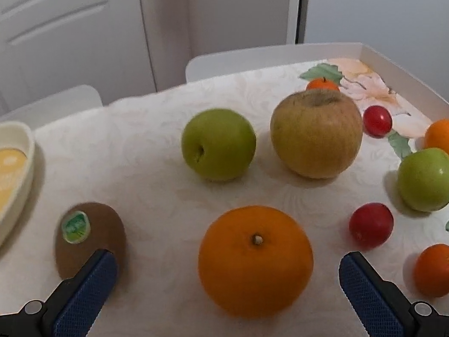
If the arm on the image's right takes whichever of the two is further right, which does it take, the big yellow-brown apple near (315,128) or the kiwi?
Answer: the big yellow-brown apple
If the big yellow-brown apple near (315,128) were packed so it is in the same image column as the green apple near (218,139), would that mean pushing it right?
Answer: no
If someone pokes the left side of the green apple near (218,139) from the camera's perspective, does it slide farther or closer with respect to the kiwi?
Answer: farther
